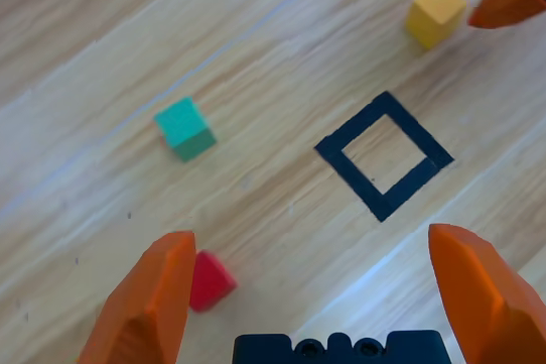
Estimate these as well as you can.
For my lab report, what is the width of the green cube at (x=189, y=136)? Reply in plain English.
Answer:
Looks like 42 mm.
Kindly provide the distance between the yellow cube at (x=437, y=9) and the green cube at (x=189, y=136). Reply in plain English.
Answer:
It comes to 276 mm.
